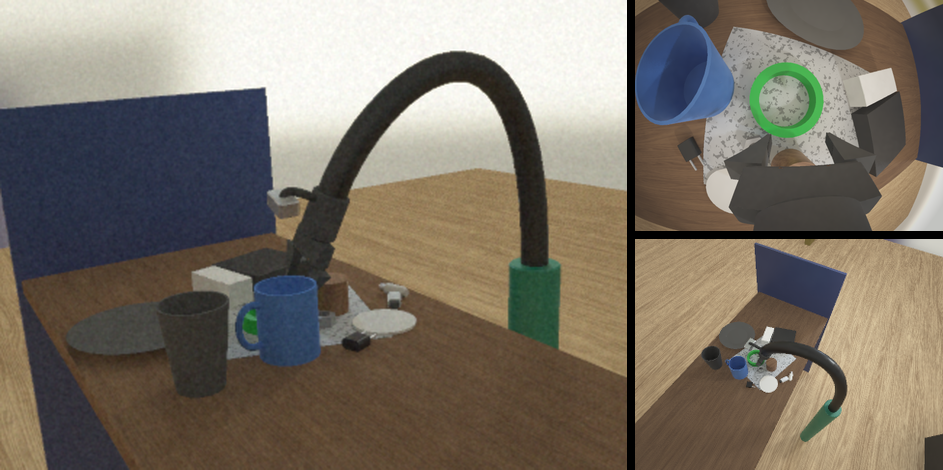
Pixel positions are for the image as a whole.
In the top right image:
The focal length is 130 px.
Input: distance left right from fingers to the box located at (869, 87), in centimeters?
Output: 11.9 to the right
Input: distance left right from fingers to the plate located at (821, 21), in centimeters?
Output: 5.0 to the right
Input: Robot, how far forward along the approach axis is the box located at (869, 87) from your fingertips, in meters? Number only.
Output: 0.057
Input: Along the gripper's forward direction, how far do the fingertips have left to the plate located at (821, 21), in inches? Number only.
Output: 4.7
